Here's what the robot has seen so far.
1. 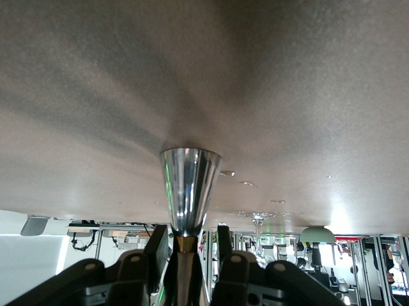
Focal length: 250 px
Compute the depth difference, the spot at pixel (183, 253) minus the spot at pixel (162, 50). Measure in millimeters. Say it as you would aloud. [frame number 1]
seventy-three millimetres
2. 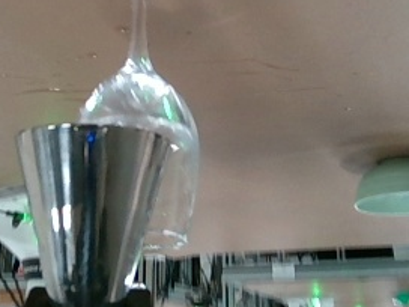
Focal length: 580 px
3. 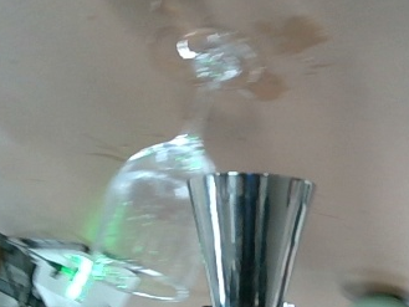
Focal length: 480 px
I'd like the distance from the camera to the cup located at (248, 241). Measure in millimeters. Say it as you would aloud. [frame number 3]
one hundred thirty-eight millimetres
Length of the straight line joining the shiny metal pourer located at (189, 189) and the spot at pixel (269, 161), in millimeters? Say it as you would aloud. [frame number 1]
fifty-six millimetres
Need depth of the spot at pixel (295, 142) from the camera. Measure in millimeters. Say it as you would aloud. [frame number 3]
four hundred seventy-six millimetres
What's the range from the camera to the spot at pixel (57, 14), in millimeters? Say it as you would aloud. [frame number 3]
four hundred twenty-two millimetres
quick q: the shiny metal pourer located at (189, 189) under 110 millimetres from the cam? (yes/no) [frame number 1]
no
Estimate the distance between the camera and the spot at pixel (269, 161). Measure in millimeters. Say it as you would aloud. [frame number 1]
one hundred sixty-one millimetres
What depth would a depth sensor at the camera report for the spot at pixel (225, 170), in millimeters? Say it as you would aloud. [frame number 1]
one hundred eighty-six millimetres
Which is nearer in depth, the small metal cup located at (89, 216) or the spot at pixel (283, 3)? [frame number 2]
the small metal cup located at (89, 216)
